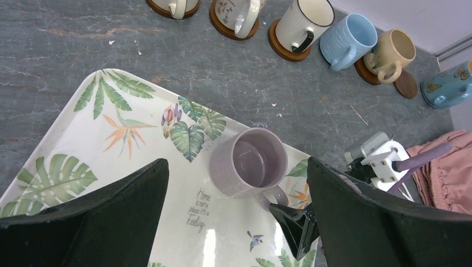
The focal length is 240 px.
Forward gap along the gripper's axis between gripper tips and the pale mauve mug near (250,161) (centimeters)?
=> The pale mauve mug near (250,161): 14.5 cm.
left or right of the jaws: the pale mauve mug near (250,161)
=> Hmm, right.
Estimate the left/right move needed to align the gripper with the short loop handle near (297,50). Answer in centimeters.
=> Roughly 12.1 cm to the right.
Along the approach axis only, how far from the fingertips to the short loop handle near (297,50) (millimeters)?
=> Something like 358 mm.
